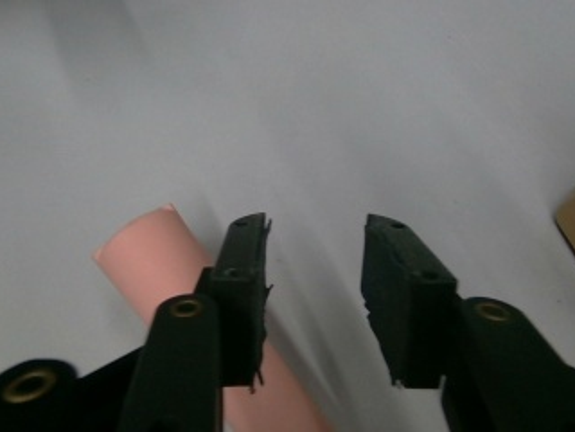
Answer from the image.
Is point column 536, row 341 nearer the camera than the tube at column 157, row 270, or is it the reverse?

point column 536, row 341

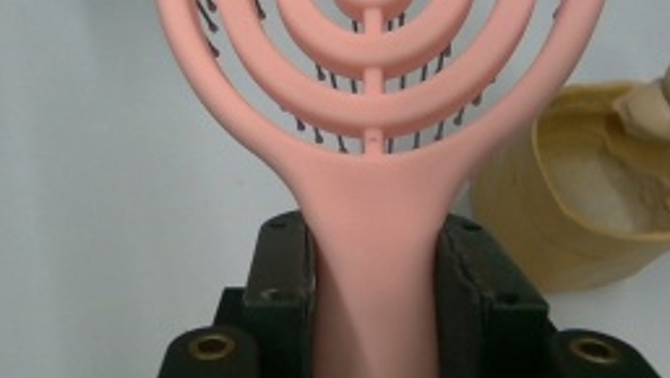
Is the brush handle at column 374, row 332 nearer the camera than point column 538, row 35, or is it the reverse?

the brush handle at column 374, row 332

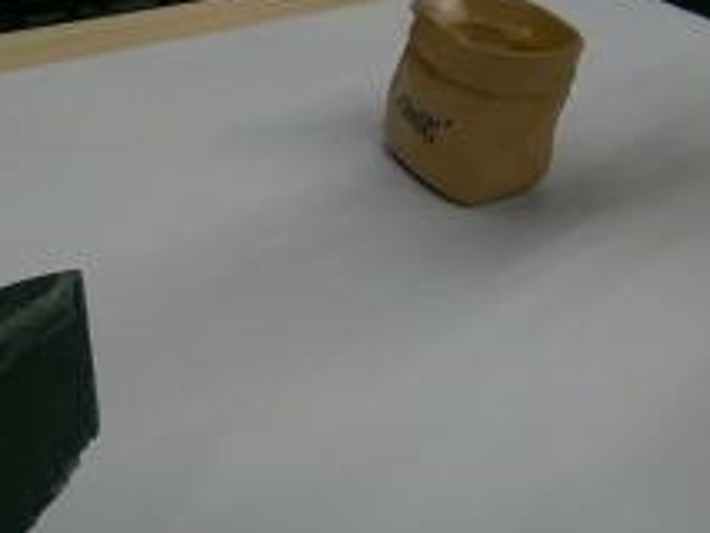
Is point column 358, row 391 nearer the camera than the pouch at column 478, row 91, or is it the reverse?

point column 358, row 391

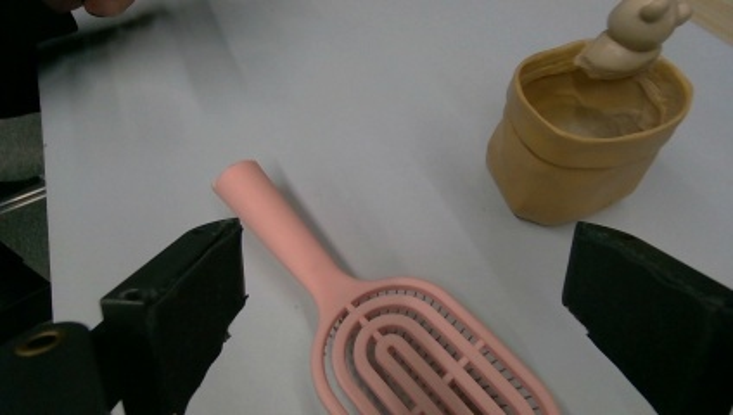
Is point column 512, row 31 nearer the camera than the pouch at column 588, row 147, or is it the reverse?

the pouch at column 588, row 147

